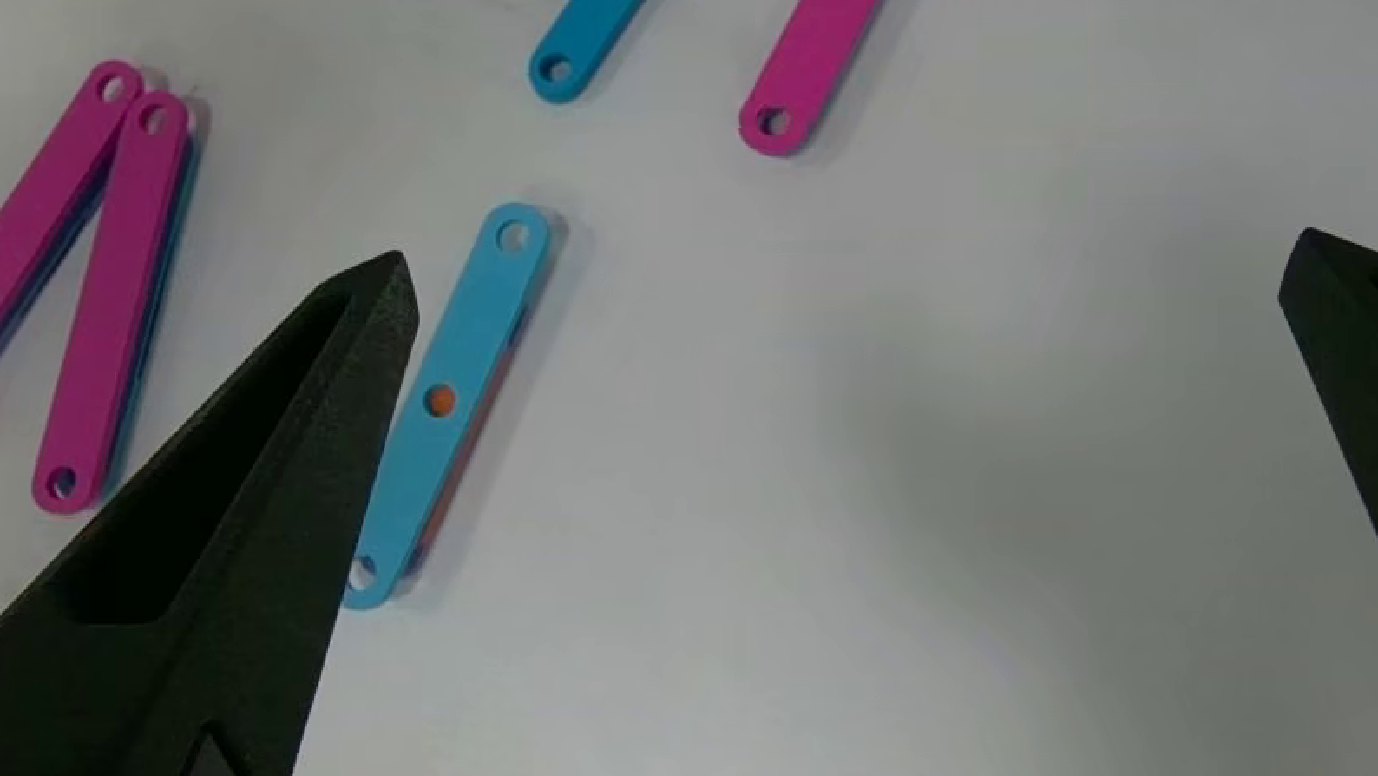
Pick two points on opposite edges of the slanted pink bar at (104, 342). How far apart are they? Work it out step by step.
True span ≈ 12.8 cm
Edges: (61, 513), (167, 93)
Span in pixels = √((167 − 61)² + (513 − 93)²) = 433 px
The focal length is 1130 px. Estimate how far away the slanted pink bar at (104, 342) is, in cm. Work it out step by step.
Distance = focal length × true span / span in pixels = 1130 × 12.8 / 433 = 33.4 cm
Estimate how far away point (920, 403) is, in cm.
30.5
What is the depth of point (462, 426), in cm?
30.8
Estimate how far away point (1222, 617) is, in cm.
28.1
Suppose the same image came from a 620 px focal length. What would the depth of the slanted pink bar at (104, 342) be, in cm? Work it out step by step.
Distance = focal length × true span / span in pixels = 620 × 12.8 / 433 = 18.3 cm
